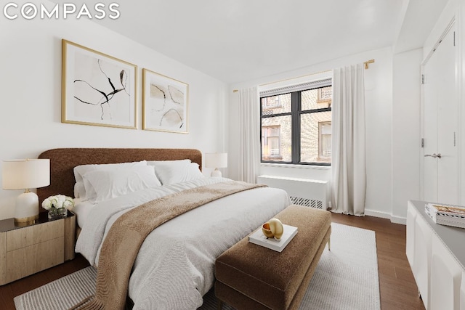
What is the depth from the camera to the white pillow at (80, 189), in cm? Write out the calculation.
Edge pixels: (79, 181), (79, 198)
Real span across the view ≈ 18.3 cm
Apparent span = 198 − 181 = 17 px
Focal length ≈ 210 px
Depth = focal length × real span / apparent span = 210 × 18.3 / 17 = 226.1 cm
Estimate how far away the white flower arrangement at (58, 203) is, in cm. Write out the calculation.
Edge pixels: (41, 202), (74, 202)
Real span across the view ≈ 31.1 cm
Apparent span = 74 − 41 = 33 px
Depth = focal length × real span / apparent span = 210 × 31.1 / 33 = 197.9 cm
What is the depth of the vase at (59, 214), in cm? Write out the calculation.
Edge pixels: (47, 213), (67, 213)
Real span across the view ≈ 19.2 cm
Apparent span = 67 − 47 = 20 px
Depth = focal length × real span / apparent span = 210 × 19.2 / 20 = 201.6 cm
